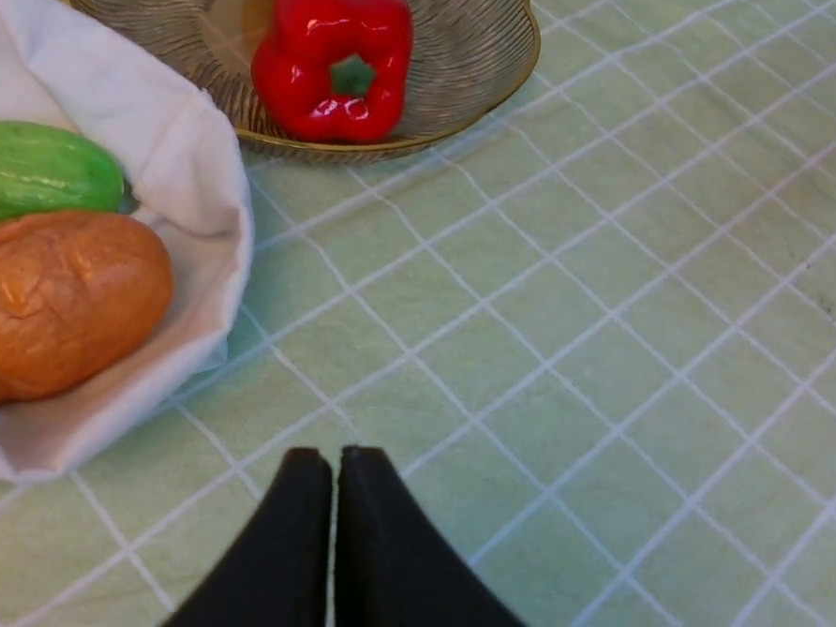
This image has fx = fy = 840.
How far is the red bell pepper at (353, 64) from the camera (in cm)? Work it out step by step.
True size ≈ 6.9 cm
Opposite edges: (264, 39), (406, 79)
Apparent size = √((406 − 264)² + (79 − 39)²) = 148 px
Distance from the camera = focal length × true size / apparent size = 840 × 6.9 / 148 = 39.2 cm
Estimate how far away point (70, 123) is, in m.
0.351
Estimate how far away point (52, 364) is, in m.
0.288
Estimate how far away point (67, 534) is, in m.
0.300
